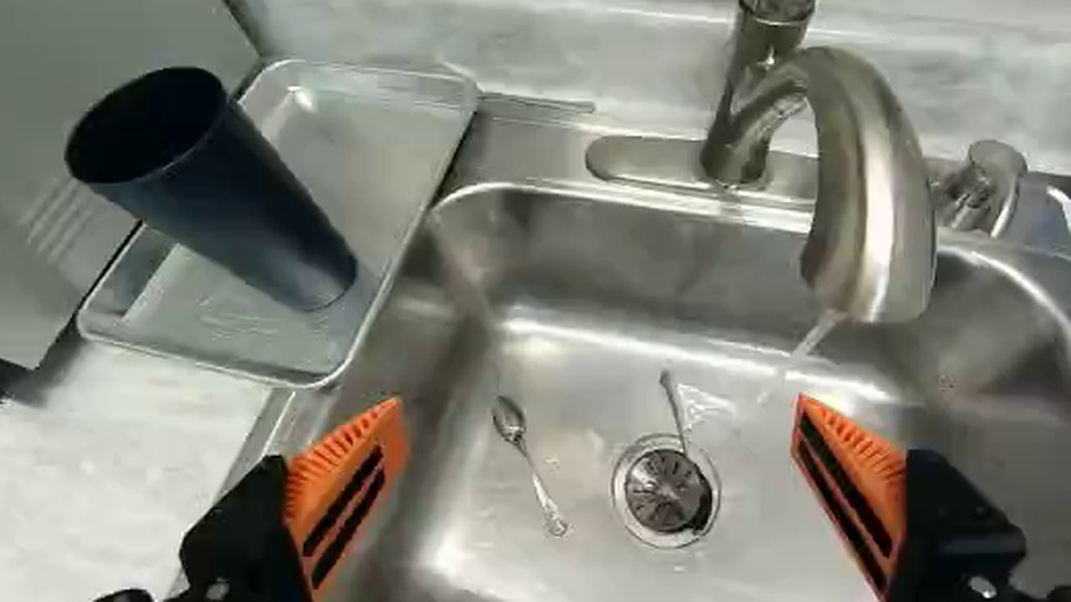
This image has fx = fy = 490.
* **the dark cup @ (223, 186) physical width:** 8 cm.
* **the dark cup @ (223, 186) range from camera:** 28 cm.
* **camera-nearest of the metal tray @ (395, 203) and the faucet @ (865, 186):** The faucet.
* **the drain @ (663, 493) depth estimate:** 53 cm.
